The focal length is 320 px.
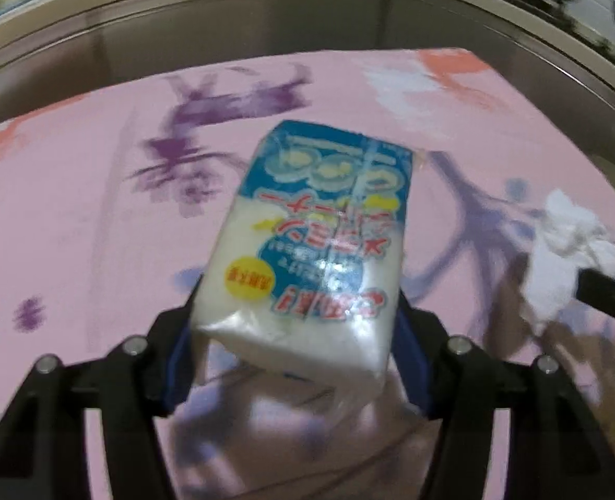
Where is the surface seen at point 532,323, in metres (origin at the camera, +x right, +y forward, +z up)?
(0.155, 0.180, -0.056)

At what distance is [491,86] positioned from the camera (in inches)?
14.64

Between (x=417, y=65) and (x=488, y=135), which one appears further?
(x=417, y=65)

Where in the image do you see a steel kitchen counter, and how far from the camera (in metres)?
[239, 16], 0.497 metres

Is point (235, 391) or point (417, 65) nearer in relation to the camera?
point (235, 391)

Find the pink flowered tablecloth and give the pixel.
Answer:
(57,210)

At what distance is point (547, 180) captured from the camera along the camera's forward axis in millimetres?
267

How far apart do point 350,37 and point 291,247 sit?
2.741 feet

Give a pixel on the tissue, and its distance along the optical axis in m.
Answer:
(563,252), 0.216 m

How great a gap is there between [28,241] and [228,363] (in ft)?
0.607

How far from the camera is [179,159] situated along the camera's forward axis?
0.784 feet

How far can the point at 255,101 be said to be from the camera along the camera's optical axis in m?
0.295

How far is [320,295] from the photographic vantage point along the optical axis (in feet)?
0.267

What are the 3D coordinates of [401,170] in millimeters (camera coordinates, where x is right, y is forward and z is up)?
(32, 104, 26)

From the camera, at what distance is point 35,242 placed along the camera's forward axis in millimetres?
181

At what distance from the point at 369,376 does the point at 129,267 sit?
0.166 meters

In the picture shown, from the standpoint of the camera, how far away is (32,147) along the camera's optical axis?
240mm

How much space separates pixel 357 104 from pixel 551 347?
0.935 ft

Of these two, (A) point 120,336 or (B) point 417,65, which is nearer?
(A) point 120,336

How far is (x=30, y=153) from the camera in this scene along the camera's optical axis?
0.235 meters
